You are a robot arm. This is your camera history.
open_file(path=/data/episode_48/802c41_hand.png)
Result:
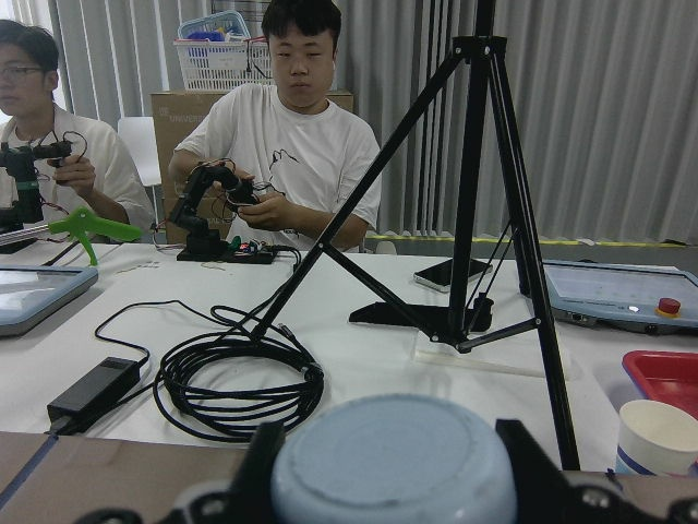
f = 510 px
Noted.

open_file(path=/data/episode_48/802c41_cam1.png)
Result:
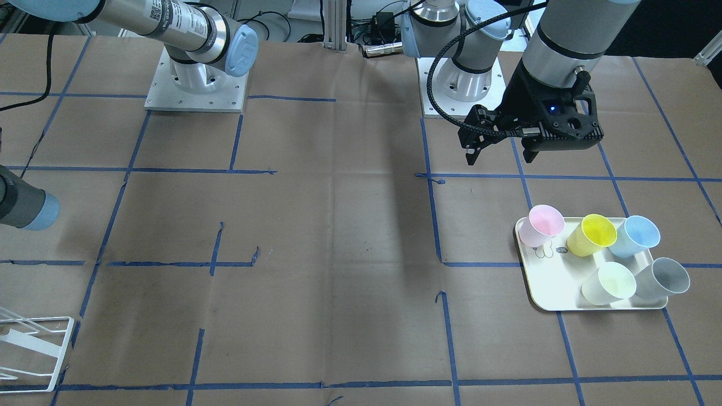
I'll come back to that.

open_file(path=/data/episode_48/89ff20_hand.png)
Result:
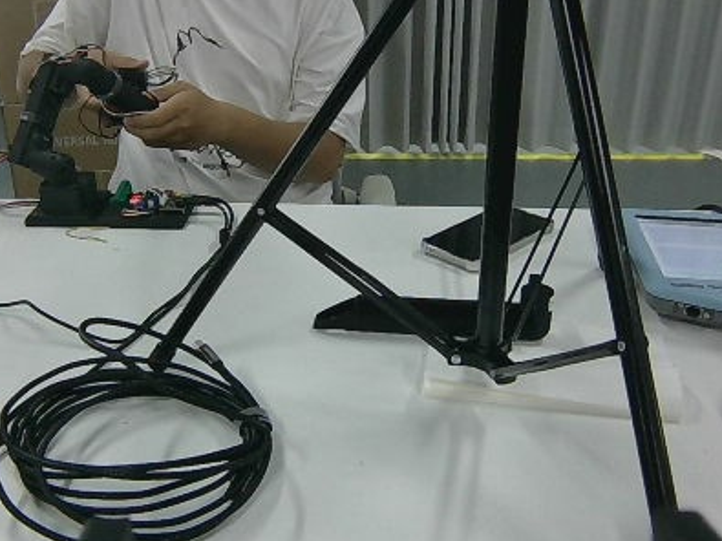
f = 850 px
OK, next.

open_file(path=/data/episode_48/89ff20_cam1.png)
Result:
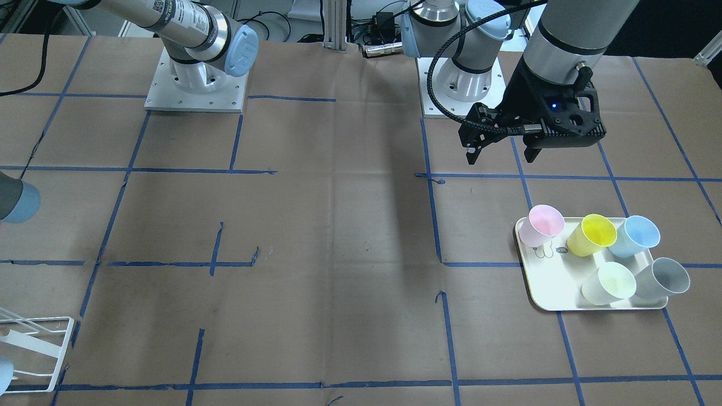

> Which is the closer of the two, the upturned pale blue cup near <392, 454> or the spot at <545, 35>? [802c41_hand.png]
The upturned pale blue cup near <392, 454>
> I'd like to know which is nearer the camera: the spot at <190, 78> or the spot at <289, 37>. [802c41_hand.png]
The spot at <289, 37>
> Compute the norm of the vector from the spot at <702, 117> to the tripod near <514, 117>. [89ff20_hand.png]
Approx. 3.02 meters
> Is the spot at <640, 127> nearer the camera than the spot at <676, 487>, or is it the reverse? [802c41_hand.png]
The spot at <676, 487>
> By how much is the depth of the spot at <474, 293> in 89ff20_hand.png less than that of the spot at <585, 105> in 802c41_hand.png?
2.17 meters
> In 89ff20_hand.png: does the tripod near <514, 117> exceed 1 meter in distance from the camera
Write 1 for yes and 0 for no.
0
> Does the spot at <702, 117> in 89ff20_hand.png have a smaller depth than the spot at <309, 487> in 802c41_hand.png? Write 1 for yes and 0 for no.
0
